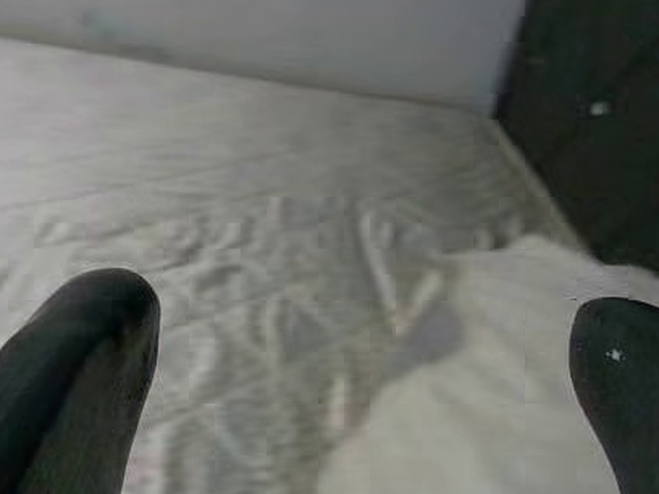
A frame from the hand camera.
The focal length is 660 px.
Operator: What's the distance from my viewpoint to the spot at <151, 233>? Use centimeters. Return JSON.
Robot: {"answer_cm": 77.8}
Operator: Camera distance of the spot at <44, 443>? Use centimeters. Return JSON.
Robot: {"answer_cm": 6.3}
Operator: Report the depth value at the spot at <496, 462>. Use centimeters. Return JSON.
Robot: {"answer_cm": 35.7}
Operator: how far away is the spot at <147, 131> from the camera in this shot
Use centimeters. Return JSON.
Robot: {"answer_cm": 102.1}
Operator: Q: distance between the spot at <147, 131> and the spot at <44, 443>? Use centimeters. Return JSON.
Robot: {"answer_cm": 101.1}
